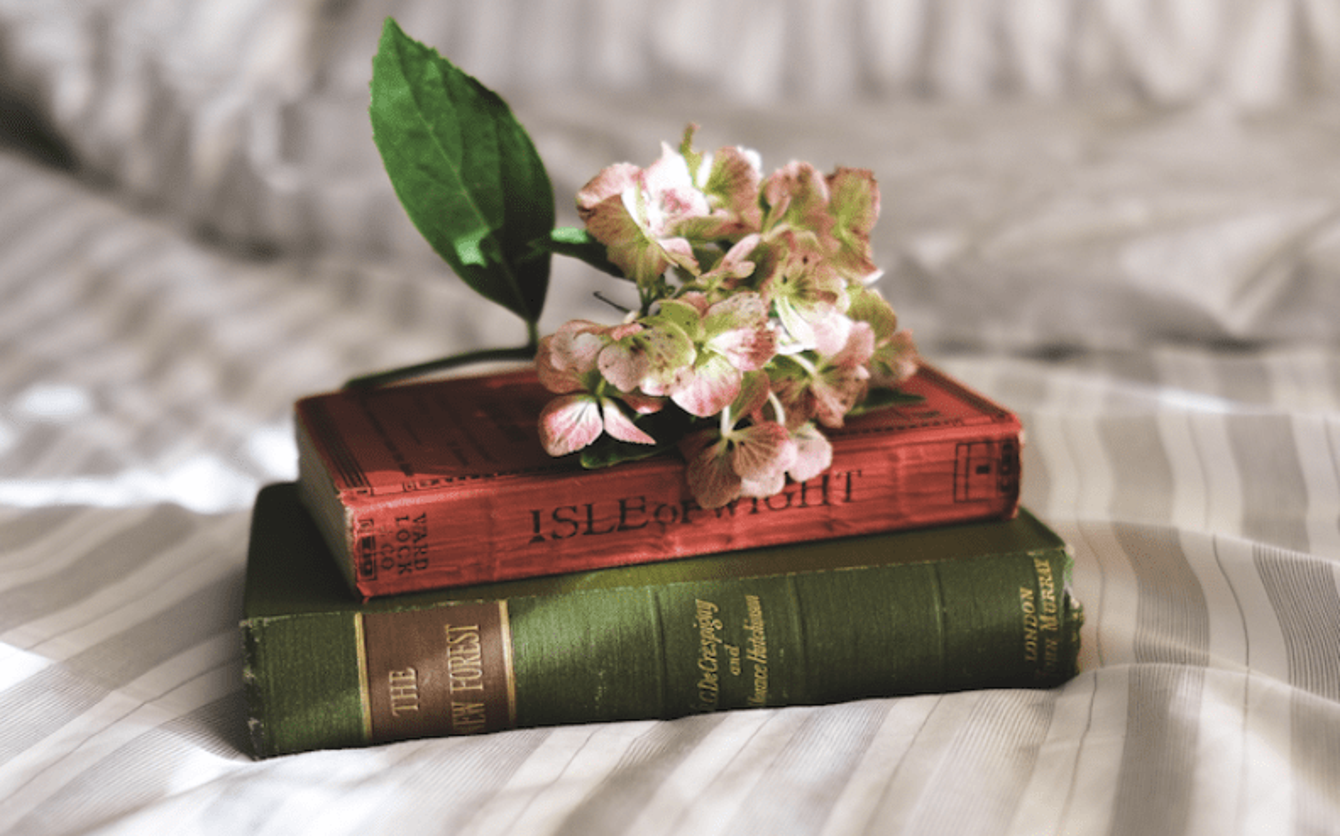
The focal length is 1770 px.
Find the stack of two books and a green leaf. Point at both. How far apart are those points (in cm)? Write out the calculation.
Stack of two books: at (635, 571), depth ≈ 40.2 cm
Green leaf: at (464, 171), depth ≈ 42.6 cm
Difference across the image ≈ 10.3 cm
Depth difference = 42.6 - 40.2 = 2.4 cm
Distance = √(difference across the image² + depth difference²) = √(10.3² + 2.4²) = 10.6 cm
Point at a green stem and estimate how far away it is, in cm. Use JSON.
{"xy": [447, 363], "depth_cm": 43.9}
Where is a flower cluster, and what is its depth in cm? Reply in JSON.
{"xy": [730, 319], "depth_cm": 38.1}
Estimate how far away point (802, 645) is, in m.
0.402
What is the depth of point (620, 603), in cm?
39.4
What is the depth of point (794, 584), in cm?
40.1
